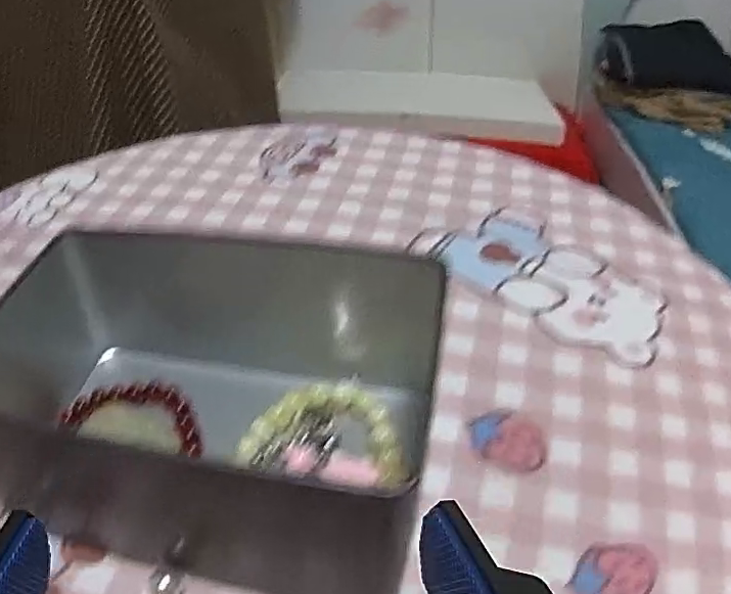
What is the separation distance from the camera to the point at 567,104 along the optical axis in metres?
1.552

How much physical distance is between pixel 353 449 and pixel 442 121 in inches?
46.34

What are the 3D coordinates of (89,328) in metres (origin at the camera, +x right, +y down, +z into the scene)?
(-0.114, 0.012, 0.246)

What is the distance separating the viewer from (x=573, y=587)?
0.185m

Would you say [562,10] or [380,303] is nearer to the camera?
[380,303]

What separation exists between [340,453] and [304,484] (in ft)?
0.269

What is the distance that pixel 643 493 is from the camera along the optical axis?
0.214 meters

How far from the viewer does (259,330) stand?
0.240 m

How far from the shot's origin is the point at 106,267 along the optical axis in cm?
23.0

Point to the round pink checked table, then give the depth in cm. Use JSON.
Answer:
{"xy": [598, 503], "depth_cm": 21.0}

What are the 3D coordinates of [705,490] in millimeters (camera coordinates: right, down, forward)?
(137, 69, 214)

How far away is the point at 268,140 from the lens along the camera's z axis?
43.5cm

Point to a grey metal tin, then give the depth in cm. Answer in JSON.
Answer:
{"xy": [240, 299], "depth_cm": 23.1}

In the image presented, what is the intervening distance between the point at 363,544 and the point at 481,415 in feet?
0.345

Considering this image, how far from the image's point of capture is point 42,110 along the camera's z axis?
80.8 centimetres

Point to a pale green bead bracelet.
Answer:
(322, 426)

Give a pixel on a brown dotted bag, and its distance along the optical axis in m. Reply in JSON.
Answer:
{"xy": [77, 23], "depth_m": 0.714}

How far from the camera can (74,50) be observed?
73.8 centimetres

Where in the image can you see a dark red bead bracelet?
[138,397]

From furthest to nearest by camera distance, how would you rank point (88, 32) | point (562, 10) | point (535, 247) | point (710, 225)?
point (562, 10), point (710, 225), point (88, 32), point (535, 247)

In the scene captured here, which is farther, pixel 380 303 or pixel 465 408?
pixel 465 408

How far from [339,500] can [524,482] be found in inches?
4.09
